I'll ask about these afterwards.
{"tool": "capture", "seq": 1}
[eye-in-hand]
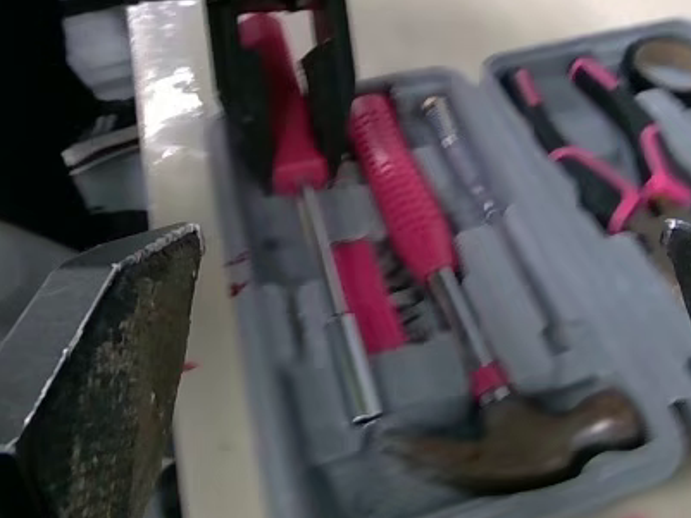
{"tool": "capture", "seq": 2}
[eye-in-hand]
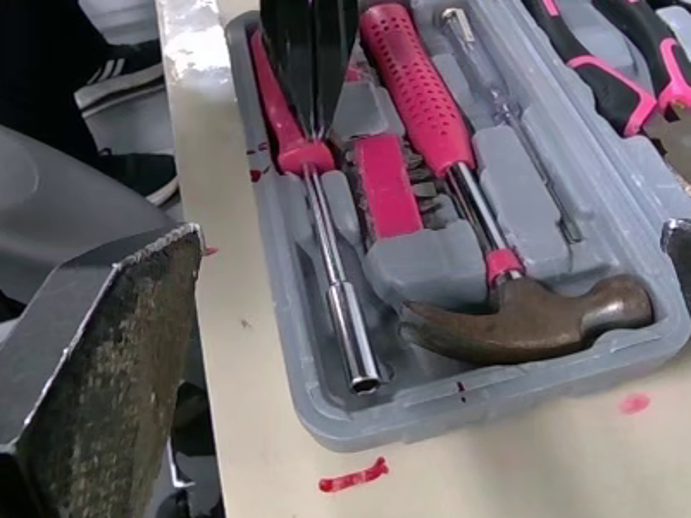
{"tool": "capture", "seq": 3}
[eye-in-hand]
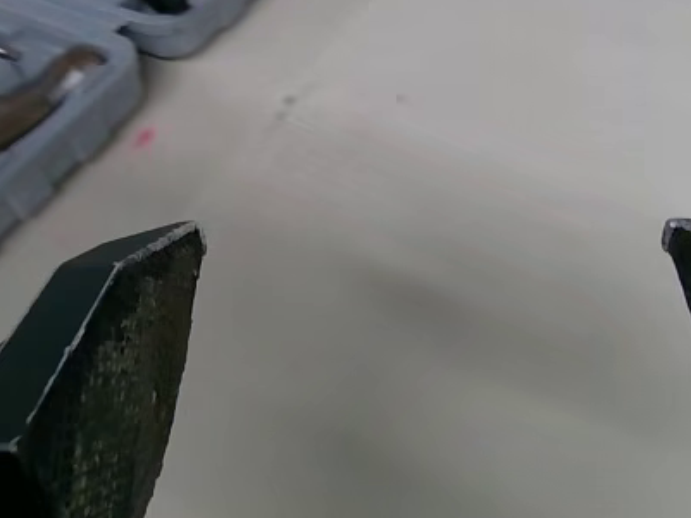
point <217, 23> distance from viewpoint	24 centimetres
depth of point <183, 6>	23 centimetres
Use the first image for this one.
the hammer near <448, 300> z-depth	23 centimetres
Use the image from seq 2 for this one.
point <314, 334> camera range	20 centimetres
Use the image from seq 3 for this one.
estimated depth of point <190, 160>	21 centimetres
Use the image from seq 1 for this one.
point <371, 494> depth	20 centimetres
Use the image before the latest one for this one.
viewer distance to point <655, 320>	20 centimetres
